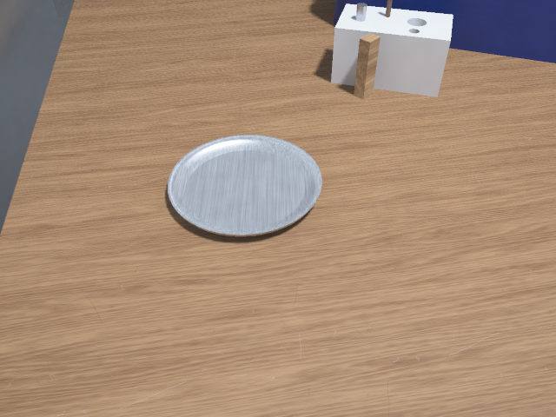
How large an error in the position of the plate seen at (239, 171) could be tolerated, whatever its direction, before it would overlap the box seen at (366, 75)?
14.4cm.

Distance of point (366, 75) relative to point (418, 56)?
6.7cm.

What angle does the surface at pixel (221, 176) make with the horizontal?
0°.

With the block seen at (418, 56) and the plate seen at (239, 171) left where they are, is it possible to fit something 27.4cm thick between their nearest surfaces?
No.

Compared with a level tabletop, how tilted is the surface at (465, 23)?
90°.

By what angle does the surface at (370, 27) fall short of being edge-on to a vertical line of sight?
88°.

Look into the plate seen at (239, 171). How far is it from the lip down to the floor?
0.9cm.

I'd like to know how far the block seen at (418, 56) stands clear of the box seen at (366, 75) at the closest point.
0.5cm.

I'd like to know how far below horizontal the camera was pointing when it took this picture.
43°.

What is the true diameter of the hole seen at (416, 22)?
2.4cm.

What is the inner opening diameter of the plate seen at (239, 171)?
15.2cm.

